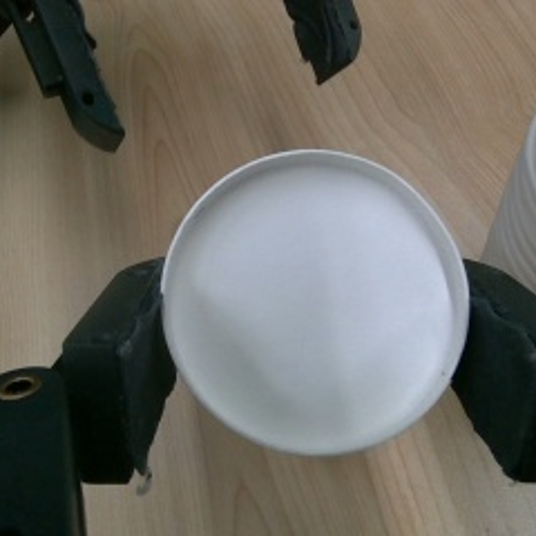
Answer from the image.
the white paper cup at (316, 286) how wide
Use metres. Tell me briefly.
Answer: My estimate is 0.052 metres.
